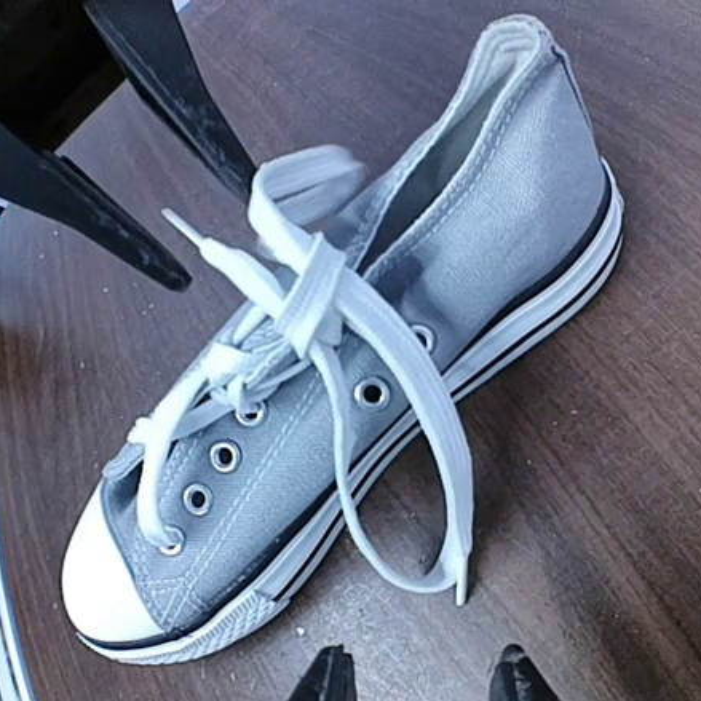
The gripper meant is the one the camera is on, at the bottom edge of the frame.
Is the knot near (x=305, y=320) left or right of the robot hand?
Left
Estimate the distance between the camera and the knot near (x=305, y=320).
4.5 inches
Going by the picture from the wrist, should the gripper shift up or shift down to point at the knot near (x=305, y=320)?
Up
